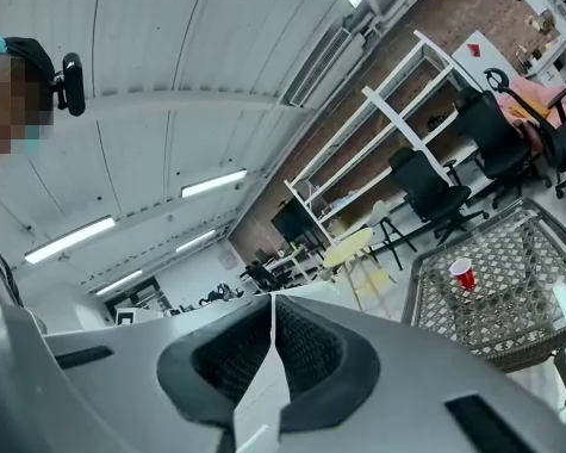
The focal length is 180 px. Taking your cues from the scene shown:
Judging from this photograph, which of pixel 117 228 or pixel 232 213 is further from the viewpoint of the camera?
pixel 232 213

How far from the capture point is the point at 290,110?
251.7 centimetres

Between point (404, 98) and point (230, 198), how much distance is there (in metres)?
4.327

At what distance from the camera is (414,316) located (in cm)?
56.2

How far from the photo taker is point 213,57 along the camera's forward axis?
4.043 ft

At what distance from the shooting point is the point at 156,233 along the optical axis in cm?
352.7

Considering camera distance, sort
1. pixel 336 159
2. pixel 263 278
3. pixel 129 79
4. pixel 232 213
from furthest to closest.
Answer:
pixel 232 213
pixel 263 278
pixel 336 159
pixel 129 79

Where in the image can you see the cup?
[466, 277]

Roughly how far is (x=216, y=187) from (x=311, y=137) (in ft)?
6.755

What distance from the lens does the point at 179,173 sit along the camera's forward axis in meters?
2.464

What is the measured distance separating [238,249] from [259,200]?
6.236 ft

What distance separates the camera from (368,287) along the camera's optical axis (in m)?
1.606

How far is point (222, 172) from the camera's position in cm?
329.3

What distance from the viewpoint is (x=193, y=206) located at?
3.692 meters

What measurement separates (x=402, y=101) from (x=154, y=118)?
3229 mm

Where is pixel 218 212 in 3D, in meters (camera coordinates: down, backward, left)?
(-0.379, -4.991, 1.848)

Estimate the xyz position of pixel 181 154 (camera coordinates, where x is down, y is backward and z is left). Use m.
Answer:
(-0.980, -2.162, 1.399)

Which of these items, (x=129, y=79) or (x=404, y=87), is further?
(x=404, y=87)
